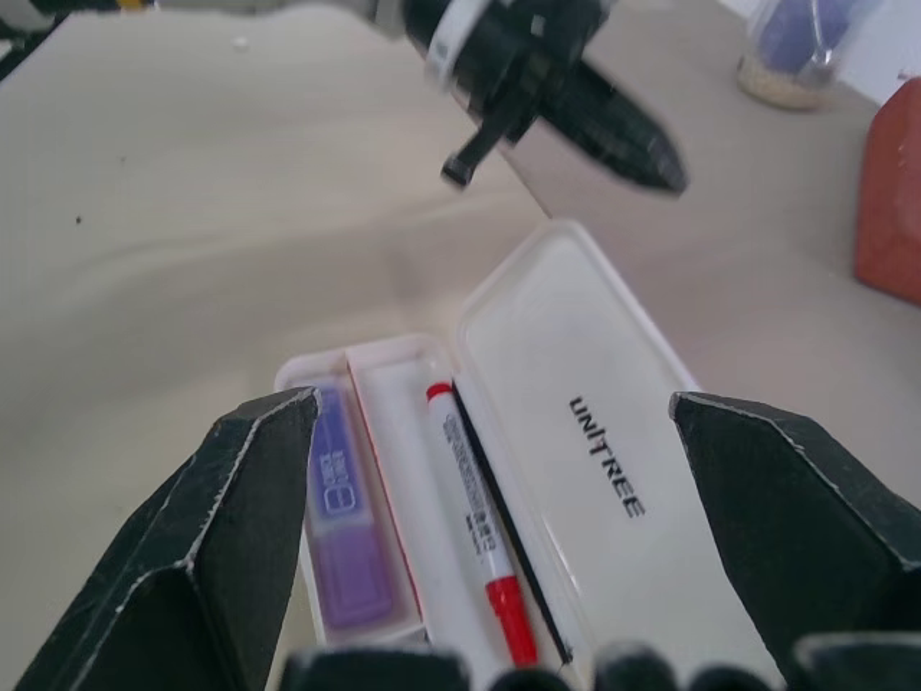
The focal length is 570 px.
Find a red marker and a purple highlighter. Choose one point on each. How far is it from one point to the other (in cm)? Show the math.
Red marker: pixel (504, 590), depth ≈ 22.3 cm
Purple highlighter: pixel (350, 562), depth ≈ 22.1 cm
Offset across the image ≈ 6.1 cm
Depth offset = 22.3 - 22.1 = 0.2 cm
Straight-line distance = √(offset across the image² + depth offset²) = √(6.1² + 0.2²) = 6.1 cm
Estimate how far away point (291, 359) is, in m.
0.279
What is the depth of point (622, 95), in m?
0.239
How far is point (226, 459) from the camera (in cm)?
6.9
